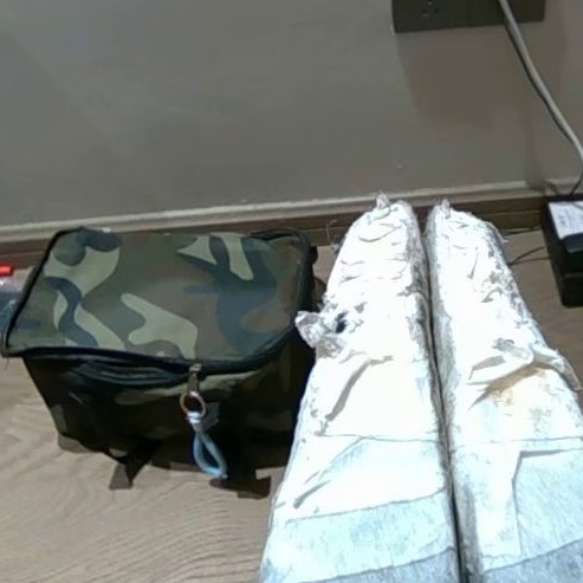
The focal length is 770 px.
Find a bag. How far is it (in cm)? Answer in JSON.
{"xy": [155, 342], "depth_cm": 78.2}
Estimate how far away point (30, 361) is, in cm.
80.1
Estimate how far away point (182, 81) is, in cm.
93.8
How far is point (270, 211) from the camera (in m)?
1.074
